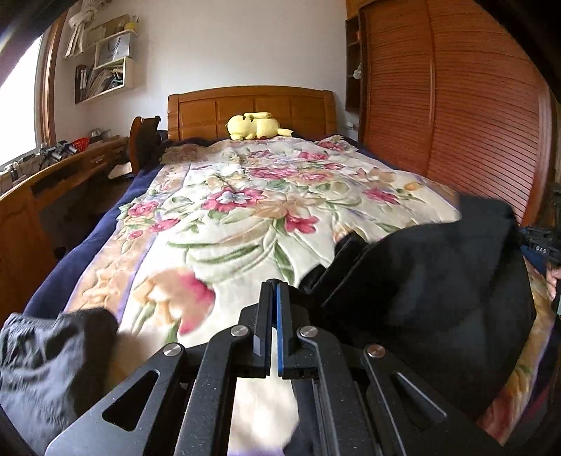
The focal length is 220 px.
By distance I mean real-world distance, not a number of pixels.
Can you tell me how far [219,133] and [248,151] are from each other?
468 mm

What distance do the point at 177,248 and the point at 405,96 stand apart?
1433mm

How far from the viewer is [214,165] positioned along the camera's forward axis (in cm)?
103.0

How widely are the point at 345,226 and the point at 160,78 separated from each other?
188.2 centimetres

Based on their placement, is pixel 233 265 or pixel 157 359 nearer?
pixel 157 359

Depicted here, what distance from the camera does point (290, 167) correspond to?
1.002 metres

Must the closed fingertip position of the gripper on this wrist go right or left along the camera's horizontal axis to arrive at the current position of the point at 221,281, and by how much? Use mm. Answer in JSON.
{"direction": "left", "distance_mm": 92}

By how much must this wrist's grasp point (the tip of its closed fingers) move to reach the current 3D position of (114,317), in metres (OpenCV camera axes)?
(-0.230, 0.083, 0.098)

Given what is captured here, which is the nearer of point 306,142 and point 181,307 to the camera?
point 181,307

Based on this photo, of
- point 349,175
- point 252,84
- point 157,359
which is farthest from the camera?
point 252,84

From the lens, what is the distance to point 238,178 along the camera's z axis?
0.841 m

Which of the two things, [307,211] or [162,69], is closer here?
[307,211]

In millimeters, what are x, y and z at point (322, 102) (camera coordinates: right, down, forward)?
(417, -1158, 1612)

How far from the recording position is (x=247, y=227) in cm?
51.0

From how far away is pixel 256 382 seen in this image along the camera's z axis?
0.206m

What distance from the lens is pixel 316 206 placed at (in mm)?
615

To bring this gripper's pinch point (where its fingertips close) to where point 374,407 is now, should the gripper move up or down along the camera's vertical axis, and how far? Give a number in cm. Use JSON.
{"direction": "down", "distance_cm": 2.0}

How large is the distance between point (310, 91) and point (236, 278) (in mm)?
1813

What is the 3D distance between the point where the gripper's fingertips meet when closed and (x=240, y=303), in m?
0.203

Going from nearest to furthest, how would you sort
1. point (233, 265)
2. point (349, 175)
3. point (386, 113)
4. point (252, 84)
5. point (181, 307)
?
point (181, 307), point (233, 265), point (349, 175), point (386, 113), point (252, 84)

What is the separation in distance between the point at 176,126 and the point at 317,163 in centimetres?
117.8

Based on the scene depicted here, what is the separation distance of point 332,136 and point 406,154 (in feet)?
2.109

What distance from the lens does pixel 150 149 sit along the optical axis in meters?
1.089

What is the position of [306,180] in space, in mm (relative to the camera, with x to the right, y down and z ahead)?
(121, -212, 825)

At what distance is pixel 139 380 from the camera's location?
0.161 feet

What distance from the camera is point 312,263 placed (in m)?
0.402

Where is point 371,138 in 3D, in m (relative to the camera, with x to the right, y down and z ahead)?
(0.727, -0.727, 1.403)
